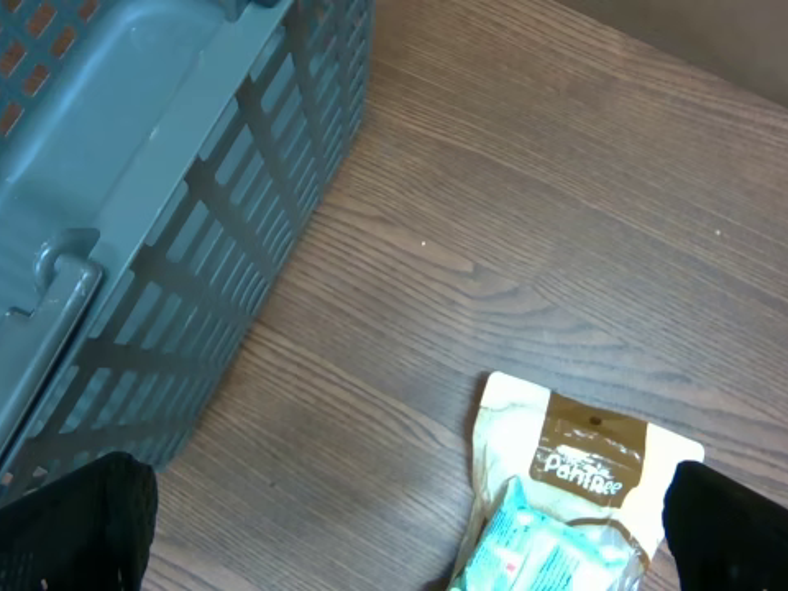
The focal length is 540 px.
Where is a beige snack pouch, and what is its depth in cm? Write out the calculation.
Position in the image: (590, 460)
Endpoints: (473, 479), (658, 541)
Span in the image = √((658 − 473)² + (541 − 479)²) = 195 px
Physical span ≈ 12.8 cm
Depth = focal length × physical span / span in the image = 540 × 12.8 / 195 = 35.4 cm
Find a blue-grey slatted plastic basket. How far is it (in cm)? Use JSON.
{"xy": [115, 137], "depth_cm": 42.7}
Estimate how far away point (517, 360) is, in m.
0.408
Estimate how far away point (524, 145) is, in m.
0.445
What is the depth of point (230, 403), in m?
0.400
